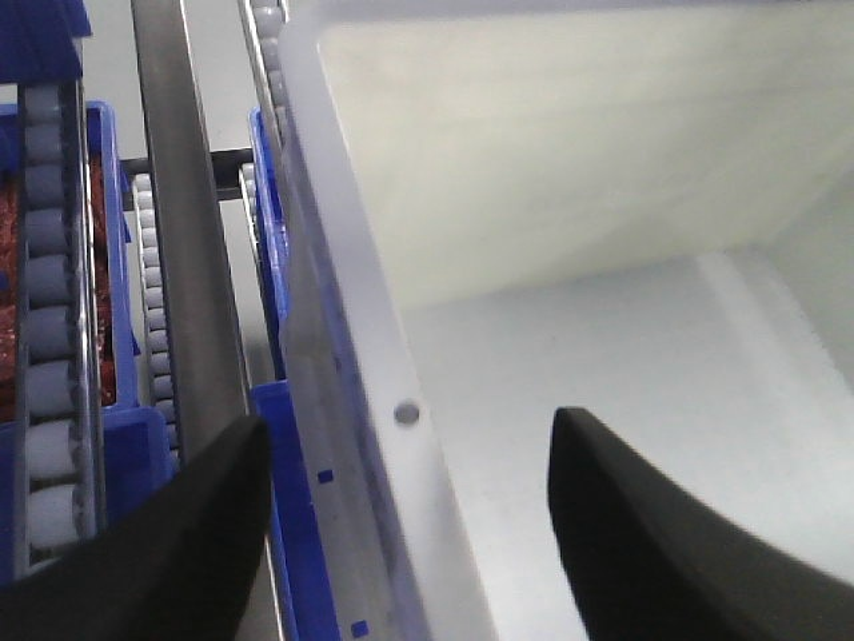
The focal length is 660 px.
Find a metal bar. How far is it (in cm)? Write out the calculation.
Pixel: (208, 370)
Opposite edges: (158, 230), (220, 222)
Span in the image = √((220 − 158)² + (230 − 222)²) = 63 px
True span ≈ 3.5 cm
Depth = focal length × true span / span in the image = 660 × 3.5 / 63 = 36.7 cm
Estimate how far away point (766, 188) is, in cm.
42.0
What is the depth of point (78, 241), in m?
0.423
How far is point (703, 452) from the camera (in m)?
0.407
